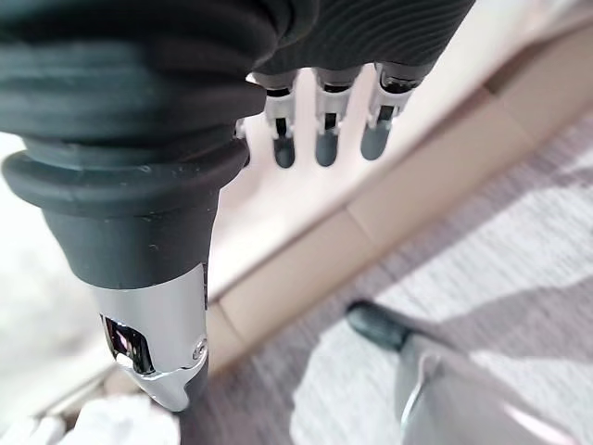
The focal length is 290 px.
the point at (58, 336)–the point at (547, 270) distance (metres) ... 0.769
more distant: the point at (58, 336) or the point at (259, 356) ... point at (259, 356)
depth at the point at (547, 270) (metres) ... 0.542
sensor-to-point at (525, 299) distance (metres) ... 0.536
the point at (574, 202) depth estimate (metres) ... 0.561
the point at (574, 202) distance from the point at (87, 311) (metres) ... 0.825
